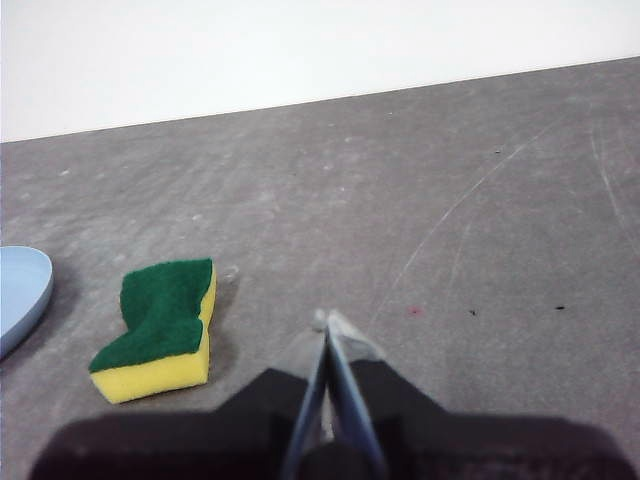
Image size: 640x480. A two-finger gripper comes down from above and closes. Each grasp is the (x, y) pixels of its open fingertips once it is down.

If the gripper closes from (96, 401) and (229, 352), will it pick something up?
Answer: Yes

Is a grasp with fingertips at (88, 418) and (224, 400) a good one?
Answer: No

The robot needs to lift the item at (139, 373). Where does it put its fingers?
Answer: [[116, 328], [236, 297]]

